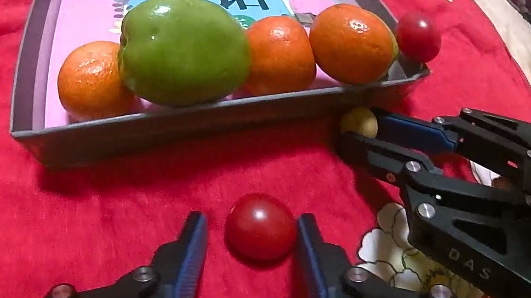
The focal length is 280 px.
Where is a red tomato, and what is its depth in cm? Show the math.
Position in the image: (260, 225)
Edge pixels: (245, 256), (277, 200)
Size in the image = sqrt((277 - 245)**2 + (256 - 200)**2) = 64 px
Physical size ~ 2.7 cm
Distance = focal length * physical size / size in the image = 280 * 2.7 / 64 = 11.8 cm
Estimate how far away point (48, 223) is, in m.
0.10
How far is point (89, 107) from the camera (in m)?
0.10
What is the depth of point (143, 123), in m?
0.10
